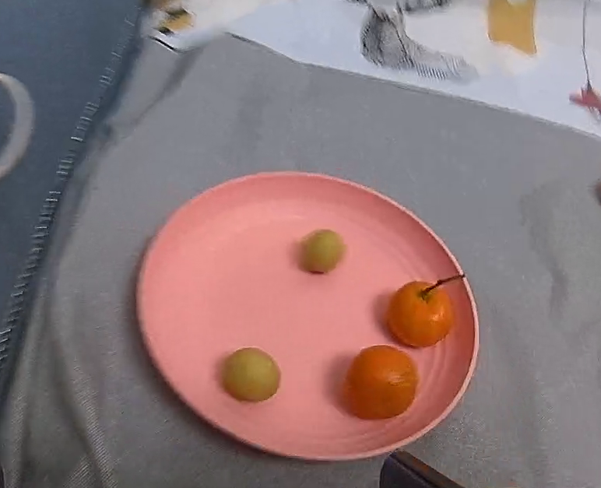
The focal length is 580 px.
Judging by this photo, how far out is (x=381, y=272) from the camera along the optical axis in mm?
373

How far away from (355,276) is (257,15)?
34.4 cm

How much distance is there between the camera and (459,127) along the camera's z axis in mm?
514

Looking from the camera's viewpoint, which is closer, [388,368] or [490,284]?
[388,368]

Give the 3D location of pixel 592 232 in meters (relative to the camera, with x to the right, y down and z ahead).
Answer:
(0.252, -0.017, 0.453)

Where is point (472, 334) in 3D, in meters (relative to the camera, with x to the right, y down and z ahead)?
(0.104, 0.051, 0.333)

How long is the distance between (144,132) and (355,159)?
165 millimetres

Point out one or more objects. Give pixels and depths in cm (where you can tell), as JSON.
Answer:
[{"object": "plain orange", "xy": [381, 382], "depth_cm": 29.9}, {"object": "white cable", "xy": [4, 165]}, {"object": "pink plate", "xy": [235, 279], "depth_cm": 35.1}, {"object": "printed white cloth", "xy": [445, 22], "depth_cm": 61.6}]

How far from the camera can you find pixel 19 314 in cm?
28.3

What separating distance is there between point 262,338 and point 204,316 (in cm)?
3.6

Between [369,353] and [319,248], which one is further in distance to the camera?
[319,248]

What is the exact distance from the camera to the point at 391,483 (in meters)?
0.13

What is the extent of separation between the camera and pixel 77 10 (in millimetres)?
365

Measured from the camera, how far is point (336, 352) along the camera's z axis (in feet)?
1.09

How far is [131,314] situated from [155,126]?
0.17 metres

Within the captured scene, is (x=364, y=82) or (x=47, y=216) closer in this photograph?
(x=47, y=216)

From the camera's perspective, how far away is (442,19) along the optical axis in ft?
2.03

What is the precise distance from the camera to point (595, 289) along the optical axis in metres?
0.41
